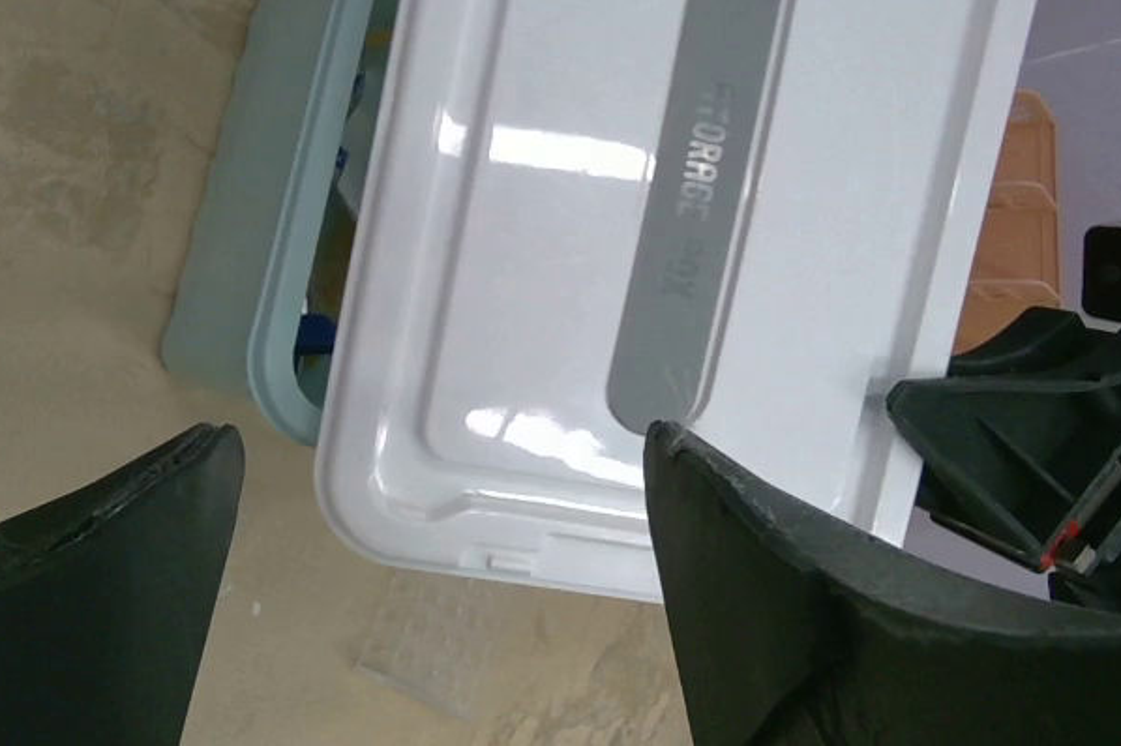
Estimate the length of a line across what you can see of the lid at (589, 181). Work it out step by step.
Real size ≈ 20.6 cm
Edge pixels: (377, 142), (972, 253)
Size in the image = √((972 − 377)² + (253 − 142)²) = 605 px
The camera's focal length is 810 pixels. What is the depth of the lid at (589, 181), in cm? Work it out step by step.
Distance from the camera = focal length × real size / size in the image = 810 × 20.6 / 605 = 27.6 cm
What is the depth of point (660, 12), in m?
0.256
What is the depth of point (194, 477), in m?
0.121
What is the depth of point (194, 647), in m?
0.122
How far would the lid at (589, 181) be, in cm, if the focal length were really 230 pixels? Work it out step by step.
Distance from the camera = focal length × real size / size in the image = 230 × 20.6 / 605 = 7.8 cm
